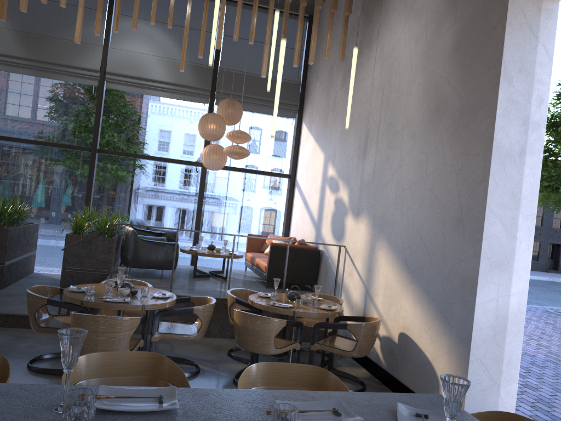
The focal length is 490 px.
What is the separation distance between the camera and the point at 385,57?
631cm

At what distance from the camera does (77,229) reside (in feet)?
24.1

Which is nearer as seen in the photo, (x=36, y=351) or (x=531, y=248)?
(x=531, y=248)

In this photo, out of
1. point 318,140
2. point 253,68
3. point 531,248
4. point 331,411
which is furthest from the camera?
point 253,68

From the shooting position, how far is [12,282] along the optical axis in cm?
761

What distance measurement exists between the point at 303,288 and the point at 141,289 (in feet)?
12.5

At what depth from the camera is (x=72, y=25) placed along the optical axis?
8.97m

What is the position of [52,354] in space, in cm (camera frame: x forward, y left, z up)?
(500, 234, -148)

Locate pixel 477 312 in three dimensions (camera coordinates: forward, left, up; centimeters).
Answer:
(403, -163, -85)

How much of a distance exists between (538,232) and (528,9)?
3144 cm

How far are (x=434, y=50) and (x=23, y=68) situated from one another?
7.33m

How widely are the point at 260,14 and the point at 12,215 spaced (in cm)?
596

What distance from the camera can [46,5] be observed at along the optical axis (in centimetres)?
886

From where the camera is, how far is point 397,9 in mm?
6137

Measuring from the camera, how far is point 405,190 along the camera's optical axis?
5410 millimetres

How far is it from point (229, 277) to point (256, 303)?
1364 millimetres

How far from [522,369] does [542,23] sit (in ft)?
15.9

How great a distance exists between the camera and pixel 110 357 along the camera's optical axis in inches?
83.8

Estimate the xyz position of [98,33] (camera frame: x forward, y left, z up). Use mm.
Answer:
(6459, 2422, 2356)

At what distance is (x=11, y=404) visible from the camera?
54.9 inches

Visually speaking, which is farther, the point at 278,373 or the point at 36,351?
the point at 36,351

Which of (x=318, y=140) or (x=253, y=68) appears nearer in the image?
(x=318, y=140)

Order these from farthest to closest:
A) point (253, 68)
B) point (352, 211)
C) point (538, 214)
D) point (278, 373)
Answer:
1. point (538, 214)
2. point (253, 68)
3. point (352, 211)
4. point (278, 373)
